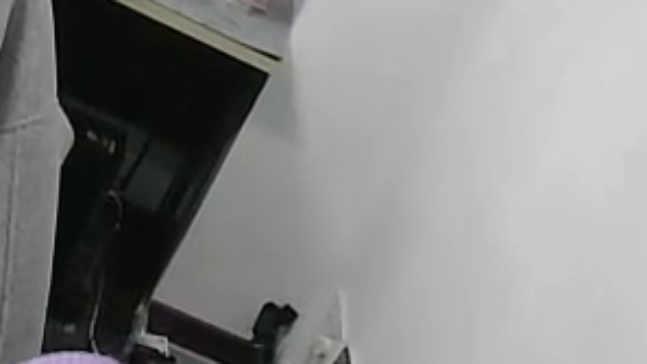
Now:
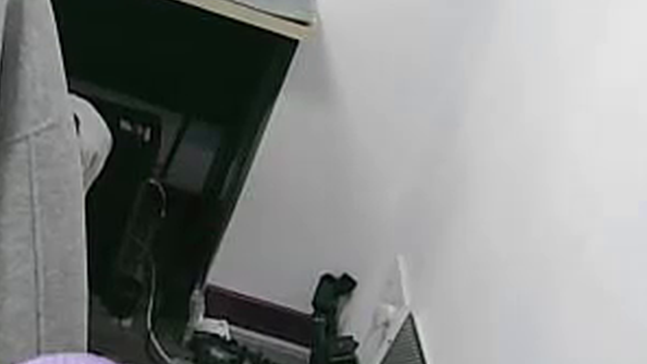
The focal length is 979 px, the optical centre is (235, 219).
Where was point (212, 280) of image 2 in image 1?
[158, 296]
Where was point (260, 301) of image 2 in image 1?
[202, 323]
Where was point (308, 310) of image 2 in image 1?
[247, 336]
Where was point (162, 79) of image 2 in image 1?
[132, 95]
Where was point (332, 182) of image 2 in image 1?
[285, 213]
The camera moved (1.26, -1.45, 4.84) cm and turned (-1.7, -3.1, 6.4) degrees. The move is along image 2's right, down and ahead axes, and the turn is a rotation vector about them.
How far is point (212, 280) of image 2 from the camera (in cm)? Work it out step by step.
In image 1: (158, 296)
Lens distortion: small
Corrected for the turn = (158, 296) rotated by (1.7, 3.1, -6.4) degrees = (219, 272)
Parallax in y = 272 - 280 = -8 px, too small to triangulate
Depth by eye ≈ 214.5 cm
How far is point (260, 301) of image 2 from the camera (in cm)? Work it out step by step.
In image 1: (202, 323)
Lens distortion: small
Corrected for the turn = (202, 323) rotated by (1.7, 3.1, -6.4) degrees = (265, 294)
Parallax in y = 294 - 301 = -7 px, too small to triangulate
Depth by eye ≈ 215.4 cm
